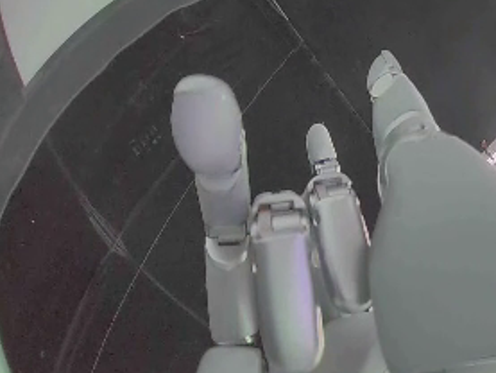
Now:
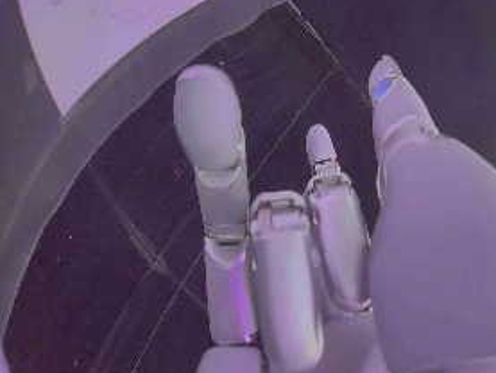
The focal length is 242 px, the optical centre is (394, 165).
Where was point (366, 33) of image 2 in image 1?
[331, 11]
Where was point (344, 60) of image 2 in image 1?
[309, 37]
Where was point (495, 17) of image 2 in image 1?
[462, 4]
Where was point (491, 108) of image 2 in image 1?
[454, 93]
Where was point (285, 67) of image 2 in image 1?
[248, 42]
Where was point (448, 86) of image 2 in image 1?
[412, 70]
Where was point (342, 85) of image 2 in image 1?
[306, 63]
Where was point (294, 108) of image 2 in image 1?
[255, 85]
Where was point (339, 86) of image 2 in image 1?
[302, 65]
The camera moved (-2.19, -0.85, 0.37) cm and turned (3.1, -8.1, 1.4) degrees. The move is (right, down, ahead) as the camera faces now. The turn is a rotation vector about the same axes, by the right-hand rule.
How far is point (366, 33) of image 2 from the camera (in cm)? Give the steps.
Same point in image 1: (331, 11)
Lens distortion: too large to triangulate
Estimated depth ≈ 100.5 cm
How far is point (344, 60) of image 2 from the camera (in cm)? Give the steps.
Same point in image 1: (309, 37)
Lens distortion: too large to triangulate
Estimated depth ≈ 104.8 cm
